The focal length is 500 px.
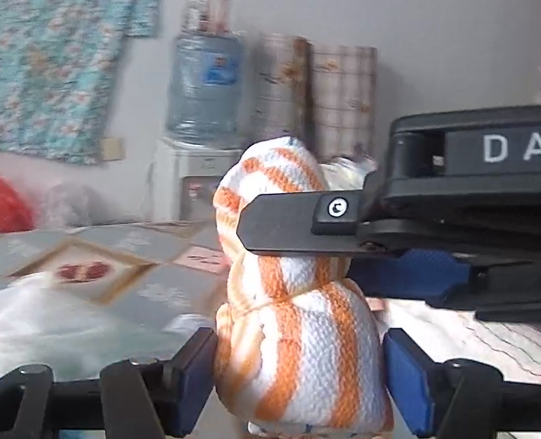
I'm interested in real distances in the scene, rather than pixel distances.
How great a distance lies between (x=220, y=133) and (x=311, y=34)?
1.960ft

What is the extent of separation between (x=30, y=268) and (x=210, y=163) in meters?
1.23

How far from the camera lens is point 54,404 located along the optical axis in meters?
0.09

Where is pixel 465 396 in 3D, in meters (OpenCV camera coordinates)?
(0.035, 0.032, 0.083)

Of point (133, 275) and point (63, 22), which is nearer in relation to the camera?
point (133, 275)

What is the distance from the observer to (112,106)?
1746 millimetres

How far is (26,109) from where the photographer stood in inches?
63.82

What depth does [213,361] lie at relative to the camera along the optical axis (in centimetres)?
12.9

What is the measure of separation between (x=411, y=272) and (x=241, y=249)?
0.06m

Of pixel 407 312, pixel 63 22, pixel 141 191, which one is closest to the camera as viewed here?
pixel 407 312

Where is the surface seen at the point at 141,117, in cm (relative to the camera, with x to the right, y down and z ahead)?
(-47.7, -37.2, 179.7)

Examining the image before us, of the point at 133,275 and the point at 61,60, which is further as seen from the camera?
the point at 61,60

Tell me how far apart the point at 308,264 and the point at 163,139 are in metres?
1.72

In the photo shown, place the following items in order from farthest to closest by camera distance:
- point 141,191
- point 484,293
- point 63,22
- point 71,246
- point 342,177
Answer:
point 141,191 → point 63,22 → point 342,177 → point 71,246 → point 484,293

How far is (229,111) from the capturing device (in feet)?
5.57

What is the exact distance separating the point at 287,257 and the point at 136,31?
5.785 feet

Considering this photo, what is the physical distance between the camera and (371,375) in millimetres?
123

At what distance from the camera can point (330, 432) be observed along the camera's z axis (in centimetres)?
12.5

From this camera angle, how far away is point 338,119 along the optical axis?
1.90 metres

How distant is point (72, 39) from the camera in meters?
1.60

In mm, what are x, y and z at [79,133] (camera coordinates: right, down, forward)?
(-686, -305, 1713)

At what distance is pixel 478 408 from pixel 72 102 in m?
1.81

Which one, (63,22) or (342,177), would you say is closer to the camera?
(342,177)
